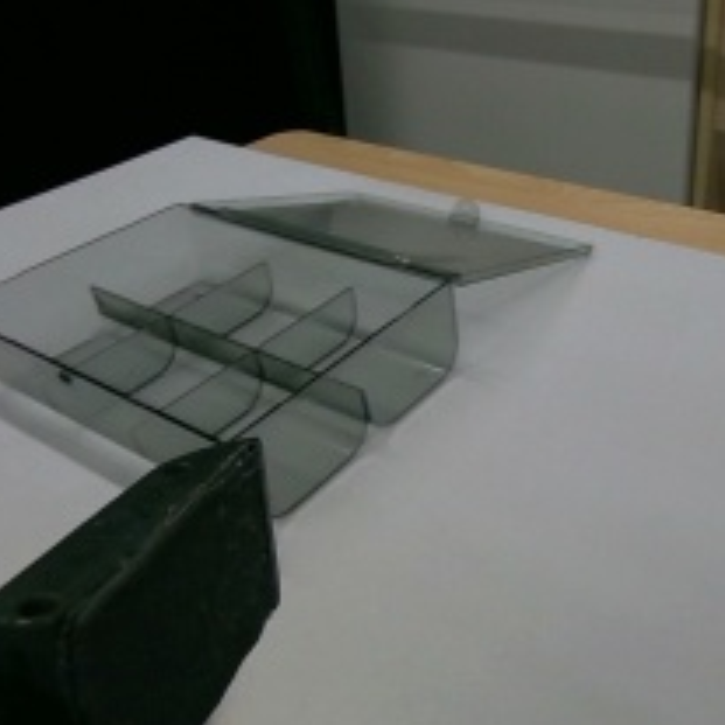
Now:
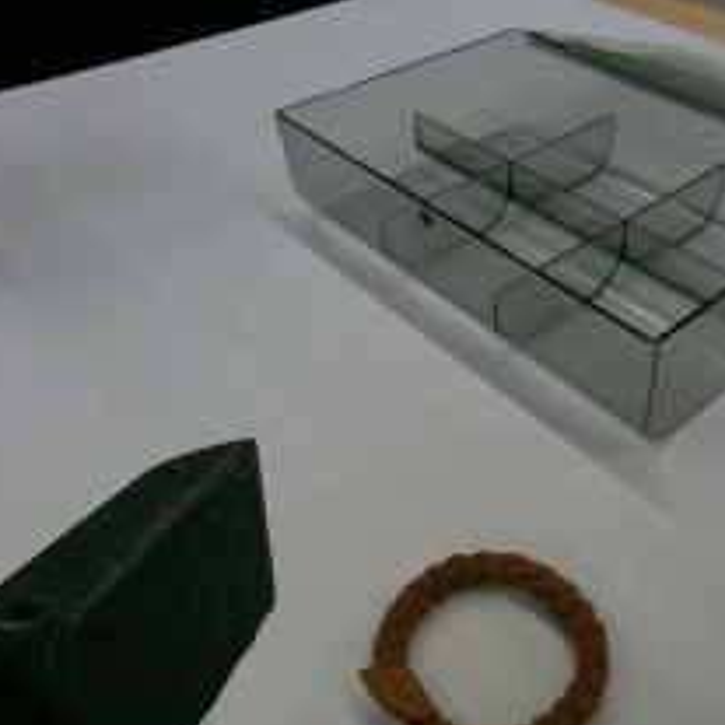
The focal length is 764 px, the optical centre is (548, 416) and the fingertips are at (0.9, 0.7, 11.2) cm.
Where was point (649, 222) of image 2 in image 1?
[283, 346]
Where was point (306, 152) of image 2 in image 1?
out of view
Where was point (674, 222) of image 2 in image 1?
[312, 342]
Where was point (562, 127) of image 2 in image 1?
[226, 277]
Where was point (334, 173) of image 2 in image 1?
[0, 352]
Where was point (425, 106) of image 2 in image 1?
[104, 278]
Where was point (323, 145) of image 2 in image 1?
out of view
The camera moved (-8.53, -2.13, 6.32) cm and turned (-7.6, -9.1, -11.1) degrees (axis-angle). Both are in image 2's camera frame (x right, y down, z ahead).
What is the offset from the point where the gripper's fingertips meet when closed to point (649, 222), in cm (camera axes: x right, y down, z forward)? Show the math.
Same point in image 1: (283, 346)
Lens distortion: small
Corrected for the turn = (283, 346) rotated by (7.6, 9.1, 11.1) degrees = (435, 209)
Shift in x = 435 - 649 = -214 px
Pixels from centre = 435 - 548 = -113 px
Depth = (focal length * move right - pixels from centre * move ahead) / shift = (764 * (-8.53) - (-113) * 6.32) / (-214) = (-6516.92 - (-714.16)) / (-214) = -5802.76 / (-214) = 27.1 cm
Right of the camera = (x - centre x) * depth / focal length = (649 - 548) * 27.1 / 764 = 3.6 cm
Down from the camera = (y - centre y) * depth / focal length = (222 - 416) * 27.1 / 764 = -6.9 cm
Offset = (right, down, depth) - fingertips = (3.6, -6.9, 27.1) - (0.9, 0.7, 11.2) = (2.7, -7.6, 15.9) cm
Would closing now pinch that exact spot? no
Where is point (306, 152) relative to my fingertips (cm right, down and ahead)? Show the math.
Same point in image 1: out of view, so can't triangulate
Depth by eye: about 27.5 cm
Right of the camera = (x - centre x) * depth / focal length = (306 - 548) * 27.5 / 764 = -8.7 cm
Down from the camera = (y - centre y) * depth / focal length = (152 - 416) * 27.5 / 764 = -9.5 cm
Offset = (right, down, depth) - fingertips = (-8.7, -9.5, 27.5) - (0.9, 0.7, 11.2) = (-9.6, -10.2, 16.3) cm
Would closing now pinch that exact spot? no
